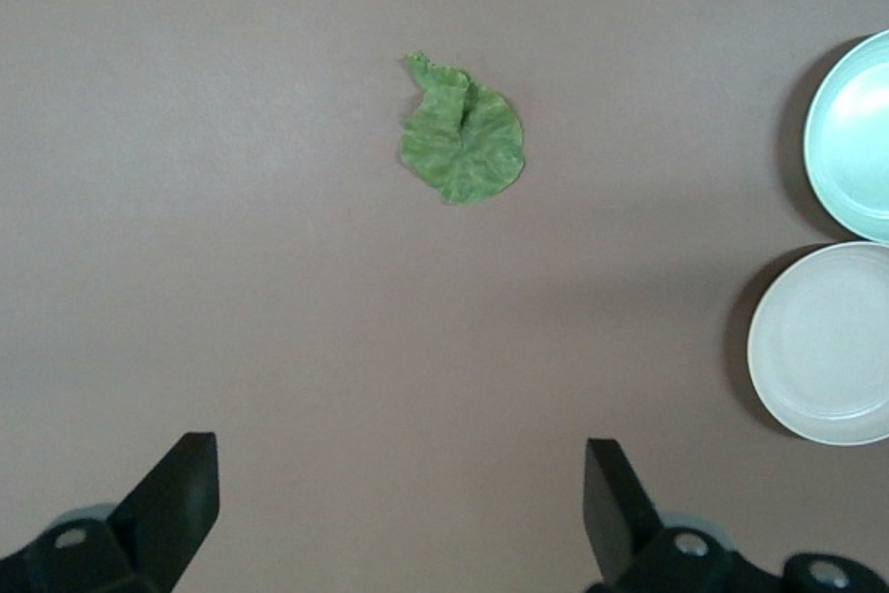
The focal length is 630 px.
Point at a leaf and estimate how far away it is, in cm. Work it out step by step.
Position in the image: (463, 136)
Edge pixels: (459, 204), (467, 75)
Size in the image = √((467 - 459)² + (204 - 75)²) = 129 px
Real size ≈ 11.8 cm
Distance = focal length · real size / size in the image = 630 · 11.8 / 129 = 57.6 cm
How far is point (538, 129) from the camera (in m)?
0.583
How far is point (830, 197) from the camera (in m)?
0.568
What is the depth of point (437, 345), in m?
0.609
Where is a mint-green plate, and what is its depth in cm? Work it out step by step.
Position in the image: (878, 124)
Edge pixels: (877, 34), (877, 240)
Size in the image = 240 - 34 = 206 px
Real size ≈ 18.5 cm
Distance = focal length · real size / size in the image = 630 · 18.5 / 206 = 56.6 cm
